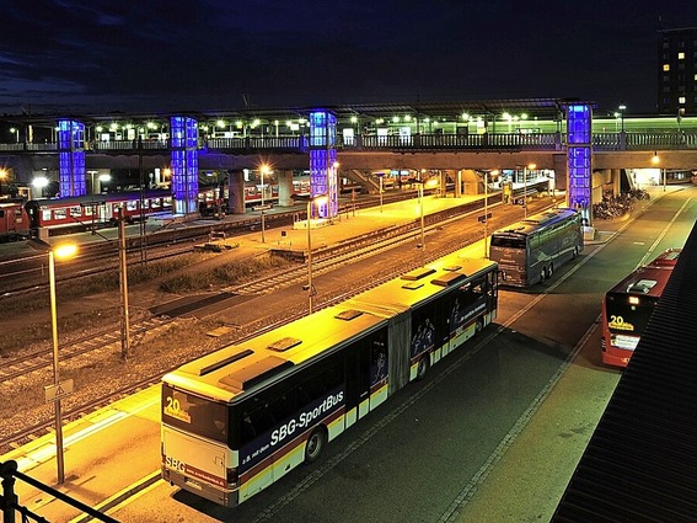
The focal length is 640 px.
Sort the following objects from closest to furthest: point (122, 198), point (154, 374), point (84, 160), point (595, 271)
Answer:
point (154, 374), point (595, 271), point (122, 198), point (84, 160)

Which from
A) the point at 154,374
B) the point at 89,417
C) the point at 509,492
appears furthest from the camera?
the point at 154,374

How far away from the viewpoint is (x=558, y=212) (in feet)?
130

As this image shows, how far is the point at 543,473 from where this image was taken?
13.7m

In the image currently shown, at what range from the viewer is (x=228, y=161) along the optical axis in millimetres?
67589

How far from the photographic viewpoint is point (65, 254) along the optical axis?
49.6 ft

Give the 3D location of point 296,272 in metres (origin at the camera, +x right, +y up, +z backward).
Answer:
(-2.98, -0.64, -37.15)

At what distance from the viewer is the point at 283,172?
75.7 m

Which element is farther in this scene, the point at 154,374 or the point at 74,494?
the point at 154,374

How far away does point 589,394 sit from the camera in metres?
18.1

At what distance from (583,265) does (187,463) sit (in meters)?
31.2

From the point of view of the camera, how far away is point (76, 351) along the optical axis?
22.5 meters

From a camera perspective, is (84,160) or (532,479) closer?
(532,479)

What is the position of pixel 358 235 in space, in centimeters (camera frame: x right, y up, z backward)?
(76, 200, -4994)

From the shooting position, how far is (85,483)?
44.1ft

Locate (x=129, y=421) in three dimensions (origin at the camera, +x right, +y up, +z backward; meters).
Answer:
(-5.61, -4.09, -16.50)

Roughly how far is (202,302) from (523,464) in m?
19.6

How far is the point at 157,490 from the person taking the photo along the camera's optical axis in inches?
519

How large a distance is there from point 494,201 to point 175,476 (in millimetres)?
71445

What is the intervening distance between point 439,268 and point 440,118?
4487 centimetres

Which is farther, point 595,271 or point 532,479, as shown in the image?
point 595,271

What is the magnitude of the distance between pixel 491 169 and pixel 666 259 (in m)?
31.8

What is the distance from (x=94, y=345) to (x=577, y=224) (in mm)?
29700
